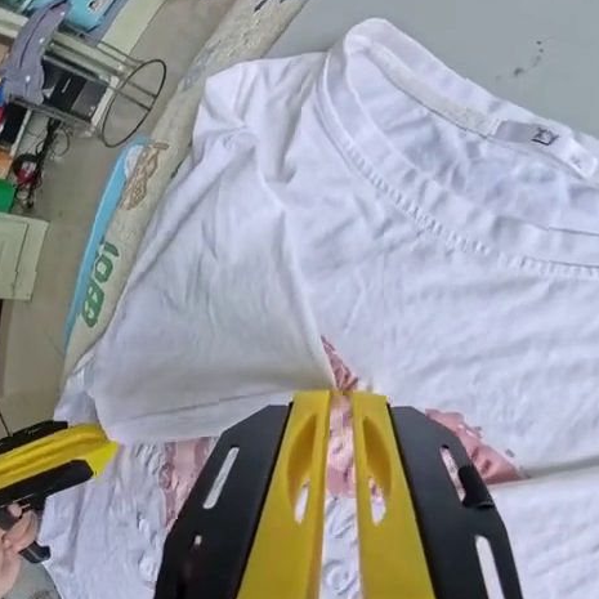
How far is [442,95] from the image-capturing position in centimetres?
19.1

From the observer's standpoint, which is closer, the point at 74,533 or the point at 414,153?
the point at 414,153

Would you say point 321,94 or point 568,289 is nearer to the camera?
point 568,289

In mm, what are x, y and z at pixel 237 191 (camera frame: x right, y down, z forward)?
(-41, -71, 240)

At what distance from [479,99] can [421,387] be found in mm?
164

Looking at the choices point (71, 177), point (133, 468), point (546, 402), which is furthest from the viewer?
point (71, 177)

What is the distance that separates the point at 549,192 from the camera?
0.516 feet

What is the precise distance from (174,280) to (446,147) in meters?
0.193

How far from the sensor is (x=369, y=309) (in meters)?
0.194

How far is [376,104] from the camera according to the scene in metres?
0.210

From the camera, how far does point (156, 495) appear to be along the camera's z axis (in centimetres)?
26.3

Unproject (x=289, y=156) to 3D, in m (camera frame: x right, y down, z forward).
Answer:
(-0.008, -0.091, 0.230)

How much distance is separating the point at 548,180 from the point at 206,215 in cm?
20.5

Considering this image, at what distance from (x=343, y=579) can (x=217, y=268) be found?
0.211 metres

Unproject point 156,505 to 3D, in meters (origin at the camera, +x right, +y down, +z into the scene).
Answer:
(-0.127, 0.164, 0.262)

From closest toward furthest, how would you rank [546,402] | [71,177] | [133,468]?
[546,402]
[133,468]
[71,177]

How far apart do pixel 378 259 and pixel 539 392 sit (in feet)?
0.352

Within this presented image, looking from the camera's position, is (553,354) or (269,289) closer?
(553,354)

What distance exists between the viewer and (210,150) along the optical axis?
0.254 m

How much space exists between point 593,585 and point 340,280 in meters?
0.215

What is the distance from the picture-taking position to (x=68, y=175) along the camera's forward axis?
1.519 meters

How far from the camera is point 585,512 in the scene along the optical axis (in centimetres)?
11.6

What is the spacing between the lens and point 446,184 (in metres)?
0.185
